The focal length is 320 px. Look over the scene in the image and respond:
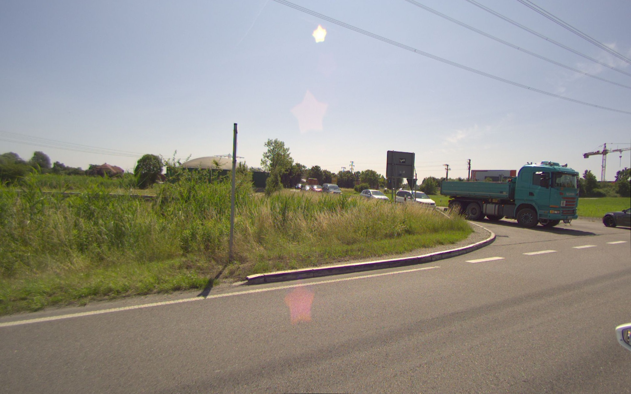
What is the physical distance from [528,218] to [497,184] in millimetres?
2542

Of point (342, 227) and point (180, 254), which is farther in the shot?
point (342, 227)

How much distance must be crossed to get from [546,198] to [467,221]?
169 inches

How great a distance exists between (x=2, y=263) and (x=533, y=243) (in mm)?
14244

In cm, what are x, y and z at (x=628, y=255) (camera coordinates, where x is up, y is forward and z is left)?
(-153, 914, -879)

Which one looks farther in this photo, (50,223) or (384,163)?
(384,163)

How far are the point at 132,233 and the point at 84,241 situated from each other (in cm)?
91

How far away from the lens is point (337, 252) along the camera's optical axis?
7278 millimetres

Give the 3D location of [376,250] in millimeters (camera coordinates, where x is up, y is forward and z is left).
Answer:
(-1178, 7848, -1420)

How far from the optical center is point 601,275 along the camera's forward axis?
663cm

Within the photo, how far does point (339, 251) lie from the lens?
7403mm

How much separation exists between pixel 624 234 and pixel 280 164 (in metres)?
60.1

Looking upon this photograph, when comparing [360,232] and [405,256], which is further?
[360,232]

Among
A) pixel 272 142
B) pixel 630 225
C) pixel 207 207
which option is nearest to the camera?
pixel 207 207

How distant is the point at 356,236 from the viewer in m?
9.68

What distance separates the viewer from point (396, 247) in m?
8.32

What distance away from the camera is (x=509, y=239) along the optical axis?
1206 cm

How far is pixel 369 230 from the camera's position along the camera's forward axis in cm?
1050

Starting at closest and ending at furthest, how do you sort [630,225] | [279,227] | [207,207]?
[207,207] < [279,227] < [630,225]

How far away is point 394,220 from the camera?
1208 centimetres

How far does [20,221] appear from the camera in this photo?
679cm

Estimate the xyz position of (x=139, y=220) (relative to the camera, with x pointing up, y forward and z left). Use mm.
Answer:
(-464, 7490, 4121)

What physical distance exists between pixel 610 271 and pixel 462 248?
319 centimetres
